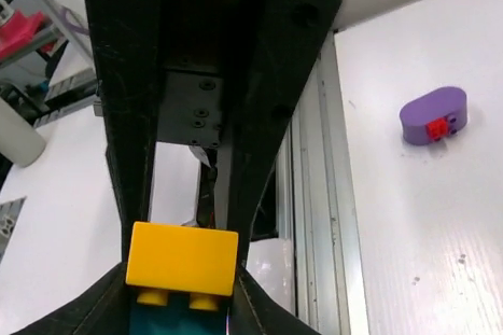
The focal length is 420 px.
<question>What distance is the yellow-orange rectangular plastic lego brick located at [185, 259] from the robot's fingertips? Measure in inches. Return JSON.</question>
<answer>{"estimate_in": 1.0}</answer>
